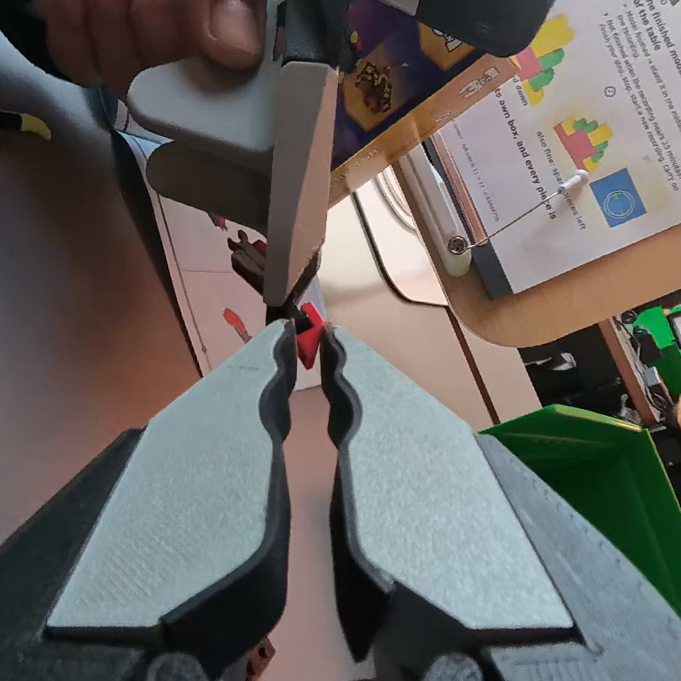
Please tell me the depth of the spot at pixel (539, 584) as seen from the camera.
It's 0.069 m away.

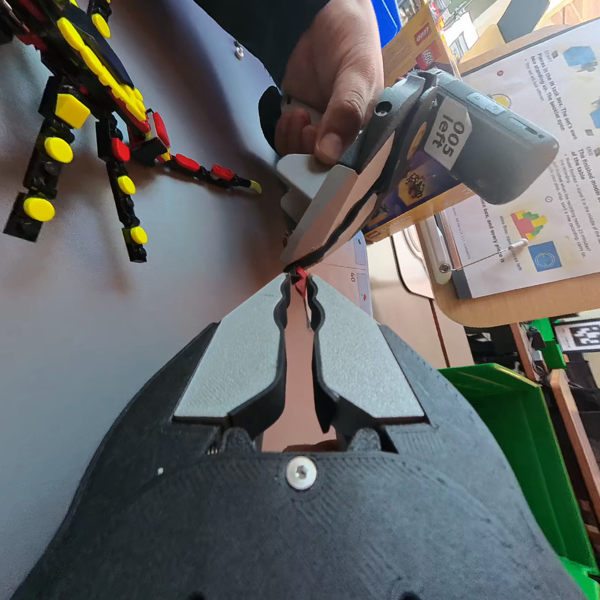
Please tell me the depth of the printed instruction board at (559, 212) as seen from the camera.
It's 0.283 m away.

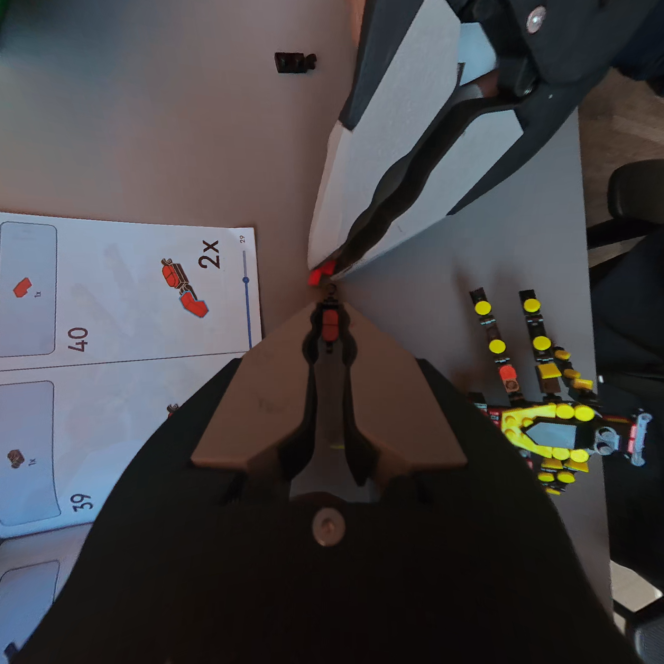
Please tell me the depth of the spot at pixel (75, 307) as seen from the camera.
It's 0.117 m away.

